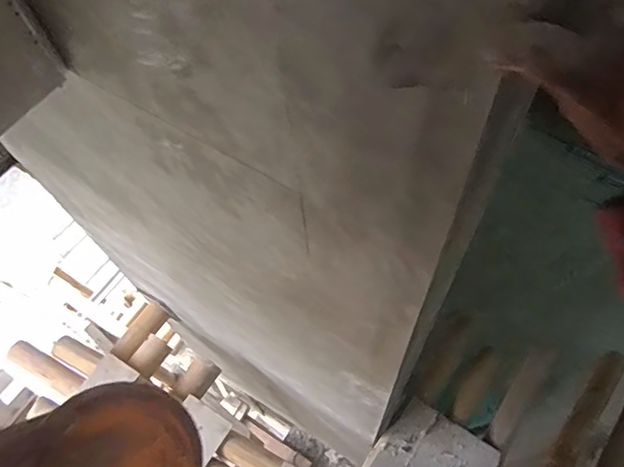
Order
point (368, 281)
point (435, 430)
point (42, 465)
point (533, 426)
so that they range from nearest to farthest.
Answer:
1. point (42, 465)
2. point (368, 281)
3. point (435, 430)
4. point (533, 426)

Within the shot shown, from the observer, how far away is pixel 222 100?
1.455 feet

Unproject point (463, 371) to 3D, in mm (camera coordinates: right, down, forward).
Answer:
(453, 410, 1518)

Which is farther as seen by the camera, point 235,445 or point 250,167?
point 235,445

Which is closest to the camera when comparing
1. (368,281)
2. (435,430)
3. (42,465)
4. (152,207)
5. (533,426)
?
(42,465)

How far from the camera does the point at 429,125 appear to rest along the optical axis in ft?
1.004

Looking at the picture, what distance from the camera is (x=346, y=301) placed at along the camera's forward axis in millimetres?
655

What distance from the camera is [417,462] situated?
4.525 feet

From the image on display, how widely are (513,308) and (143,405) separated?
1245 mm

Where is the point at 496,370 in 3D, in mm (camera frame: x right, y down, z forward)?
(540, 399, 1484)

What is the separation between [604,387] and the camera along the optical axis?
5.420ft

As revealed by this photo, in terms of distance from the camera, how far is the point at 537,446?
1.660 m

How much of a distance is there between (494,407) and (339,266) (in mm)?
1100

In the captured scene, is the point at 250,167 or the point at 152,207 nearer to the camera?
the point at 250,167

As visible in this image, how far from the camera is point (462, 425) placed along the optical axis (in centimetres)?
146.1

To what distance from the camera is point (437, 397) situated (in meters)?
1.520

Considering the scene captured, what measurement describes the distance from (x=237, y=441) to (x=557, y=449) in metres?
1.008

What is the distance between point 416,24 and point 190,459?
1.500 feet

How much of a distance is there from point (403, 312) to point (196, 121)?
0.281m

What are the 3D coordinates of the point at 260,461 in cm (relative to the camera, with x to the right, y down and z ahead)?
(-14.4, 64.5, 145.9)

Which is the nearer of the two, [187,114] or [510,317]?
[187,114]

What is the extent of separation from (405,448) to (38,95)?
123.0cm

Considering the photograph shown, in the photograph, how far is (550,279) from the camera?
1.457m
